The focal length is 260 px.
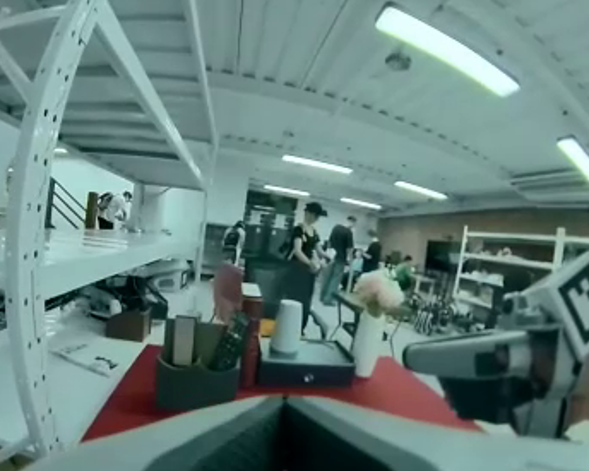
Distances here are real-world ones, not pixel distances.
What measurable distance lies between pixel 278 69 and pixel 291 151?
236.9 centimetres

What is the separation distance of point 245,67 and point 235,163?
2.944 m

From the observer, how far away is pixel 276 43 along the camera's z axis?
7.084 feet

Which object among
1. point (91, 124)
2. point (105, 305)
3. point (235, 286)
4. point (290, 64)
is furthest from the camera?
point (290, 64)

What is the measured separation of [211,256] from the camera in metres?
5.178

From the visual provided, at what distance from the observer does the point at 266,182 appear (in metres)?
5.222

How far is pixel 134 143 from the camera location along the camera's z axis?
3.273ft

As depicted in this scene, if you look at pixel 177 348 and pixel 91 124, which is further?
pixel 91 124

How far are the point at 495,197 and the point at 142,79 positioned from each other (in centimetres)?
584.8

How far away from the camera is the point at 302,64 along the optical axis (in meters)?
2.439

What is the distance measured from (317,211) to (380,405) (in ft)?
8.131

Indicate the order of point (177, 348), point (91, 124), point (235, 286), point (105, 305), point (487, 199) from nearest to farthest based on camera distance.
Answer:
point (177, 348)
point (91, 124)
point (105, 305)
point (235, 286)
point (487, 199)

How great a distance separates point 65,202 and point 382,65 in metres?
5.169

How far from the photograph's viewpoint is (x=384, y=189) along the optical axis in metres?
5.312

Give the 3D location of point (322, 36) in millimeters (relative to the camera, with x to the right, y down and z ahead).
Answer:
(265, -1742, 2011)

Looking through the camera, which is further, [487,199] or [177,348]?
[487,199]

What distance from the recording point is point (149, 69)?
3.532ft

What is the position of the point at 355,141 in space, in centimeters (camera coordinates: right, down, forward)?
(98.3, -153.2, 410.1)

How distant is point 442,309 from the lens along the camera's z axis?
3.974 meters

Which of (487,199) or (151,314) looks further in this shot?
(487,199)

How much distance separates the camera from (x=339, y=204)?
212.28 inches

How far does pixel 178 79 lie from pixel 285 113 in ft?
8.523

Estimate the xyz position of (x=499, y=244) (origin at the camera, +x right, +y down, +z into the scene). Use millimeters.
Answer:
(3797, 62, 4167)
